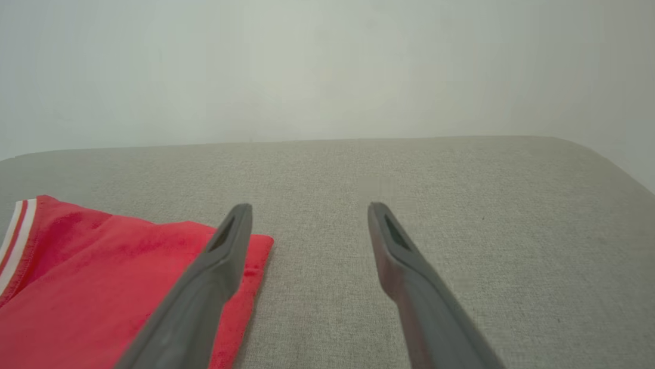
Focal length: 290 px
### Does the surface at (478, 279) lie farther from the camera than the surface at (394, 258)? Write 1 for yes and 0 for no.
1

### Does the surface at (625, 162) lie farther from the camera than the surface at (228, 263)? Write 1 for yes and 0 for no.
1

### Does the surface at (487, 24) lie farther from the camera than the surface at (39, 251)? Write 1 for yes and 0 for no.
1

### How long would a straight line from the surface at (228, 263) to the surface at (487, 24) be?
0.533 m

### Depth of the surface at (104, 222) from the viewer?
0.246 m

